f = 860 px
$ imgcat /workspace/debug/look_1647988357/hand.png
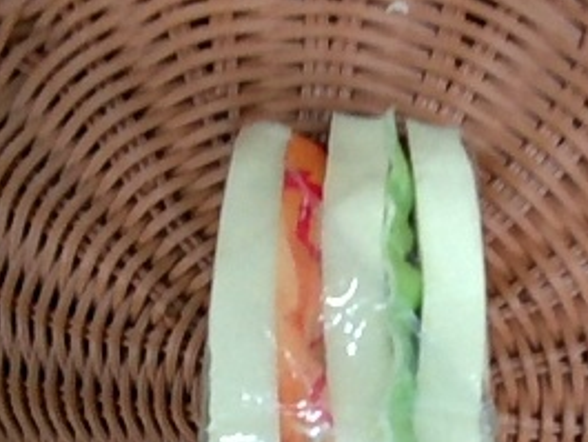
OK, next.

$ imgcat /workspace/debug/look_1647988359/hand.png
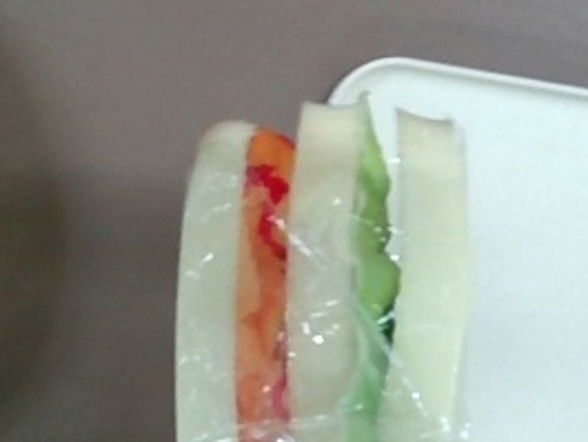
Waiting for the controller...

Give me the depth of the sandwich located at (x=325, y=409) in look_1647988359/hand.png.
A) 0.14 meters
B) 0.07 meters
A)
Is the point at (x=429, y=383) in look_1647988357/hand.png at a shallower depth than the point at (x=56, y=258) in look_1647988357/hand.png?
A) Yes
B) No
A)
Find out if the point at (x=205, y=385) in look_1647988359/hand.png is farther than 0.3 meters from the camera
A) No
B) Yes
A)
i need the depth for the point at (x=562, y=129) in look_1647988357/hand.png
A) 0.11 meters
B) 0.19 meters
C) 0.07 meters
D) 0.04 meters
B)
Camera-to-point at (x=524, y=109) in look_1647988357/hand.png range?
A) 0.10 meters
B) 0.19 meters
B)
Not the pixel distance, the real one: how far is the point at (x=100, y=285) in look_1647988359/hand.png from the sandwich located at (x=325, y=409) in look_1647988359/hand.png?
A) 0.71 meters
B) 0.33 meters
B)
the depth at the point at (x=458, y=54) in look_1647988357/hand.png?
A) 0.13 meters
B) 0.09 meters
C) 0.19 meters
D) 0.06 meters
C)
